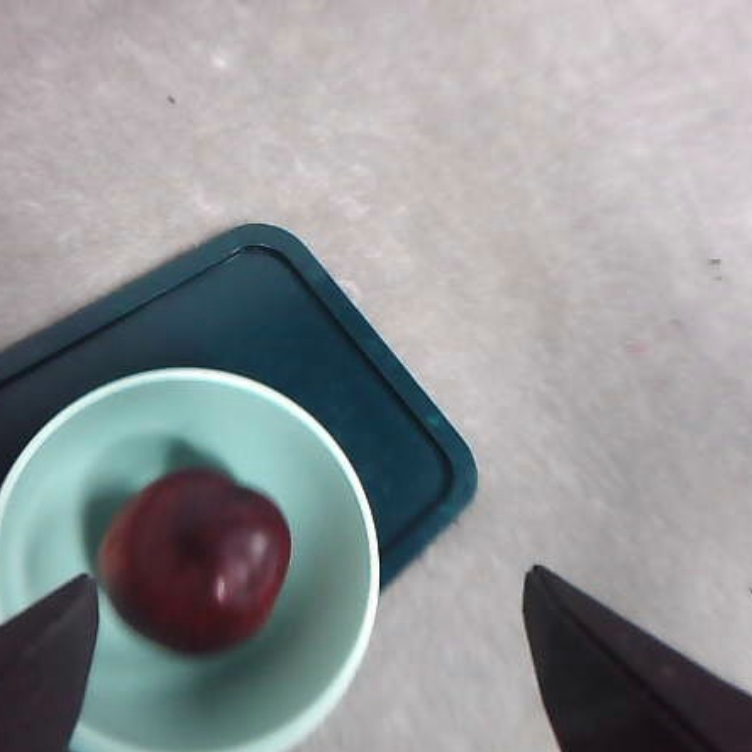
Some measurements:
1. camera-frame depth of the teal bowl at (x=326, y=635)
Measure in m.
Roughly 0.26 m.
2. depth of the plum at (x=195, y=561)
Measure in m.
Roughly 0.24 m.
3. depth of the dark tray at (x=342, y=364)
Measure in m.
Roughly 0.35 m.
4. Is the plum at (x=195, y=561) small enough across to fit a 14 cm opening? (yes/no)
Yes.
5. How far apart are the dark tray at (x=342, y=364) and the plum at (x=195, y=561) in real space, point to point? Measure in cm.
Roughly 14 cm.
